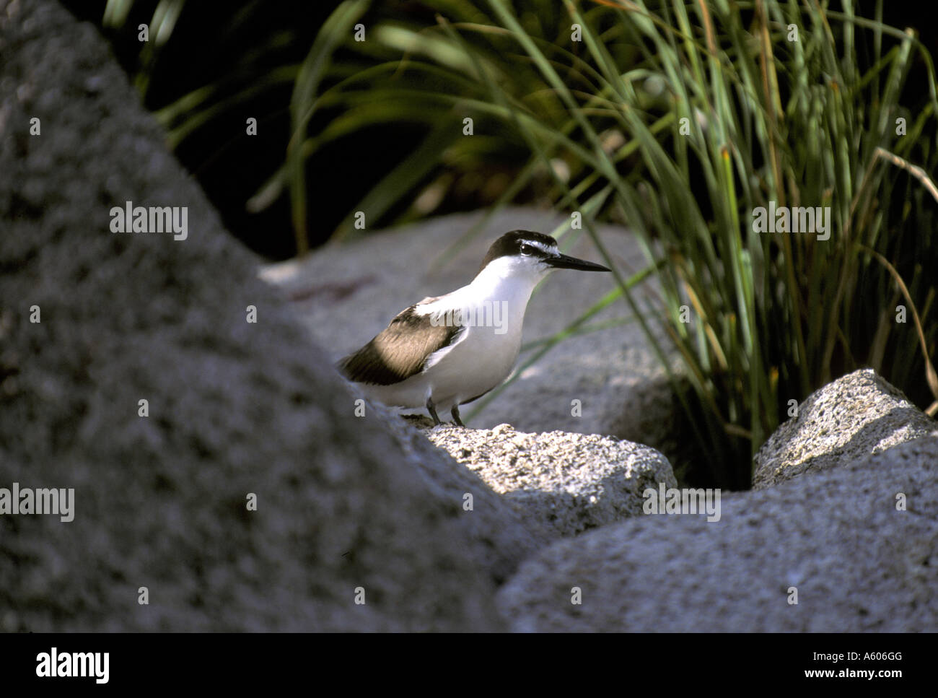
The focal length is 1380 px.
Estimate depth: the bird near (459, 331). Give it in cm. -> ~80.8 cm
